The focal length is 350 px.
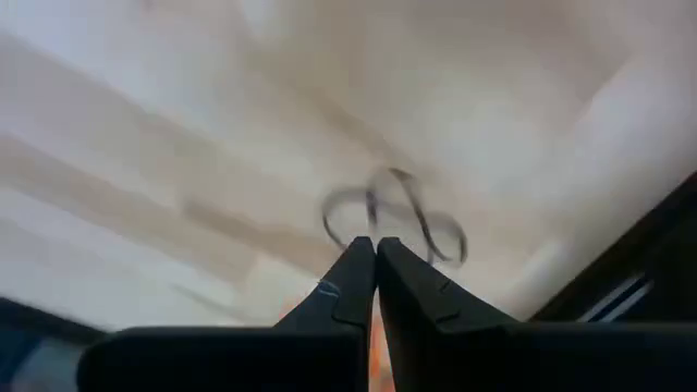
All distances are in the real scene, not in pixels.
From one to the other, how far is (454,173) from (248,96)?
0.352 feet

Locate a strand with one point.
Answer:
(371, 205)

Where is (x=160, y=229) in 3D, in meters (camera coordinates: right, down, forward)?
(-0.099, 0.018, 0.188)

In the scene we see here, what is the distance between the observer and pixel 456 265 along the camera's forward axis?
0.212 metres

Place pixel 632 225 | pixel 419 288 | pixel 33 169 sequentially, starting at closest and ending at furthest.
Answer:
pixel 419 288, pixel 33 169, pixel 632 225

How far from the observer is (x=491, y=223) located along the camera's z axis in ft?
0.654

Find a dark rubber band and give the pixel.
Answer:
[394,218]

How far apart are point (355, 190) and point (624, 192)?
5.89 inches

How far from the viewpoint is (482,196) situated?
190 mm

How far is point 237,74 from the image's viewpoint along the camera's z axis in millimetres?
153

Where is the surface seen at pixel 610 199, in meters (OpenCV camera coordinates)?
(0.147, 0.003, 0.196)

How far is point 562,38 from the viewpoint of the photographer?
0.154 meters

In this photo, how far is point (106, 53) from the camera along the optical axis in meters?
0.146

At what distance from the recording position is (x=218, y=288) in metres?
0.209

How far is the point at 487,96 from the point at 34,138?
0.686ft

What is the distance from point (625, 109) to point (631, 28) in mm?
38

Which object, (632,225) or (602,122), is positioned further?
(632,225)

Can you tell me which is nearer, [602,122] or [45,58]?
[45,58]

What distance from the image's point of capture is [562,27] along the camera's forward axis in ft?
0.498
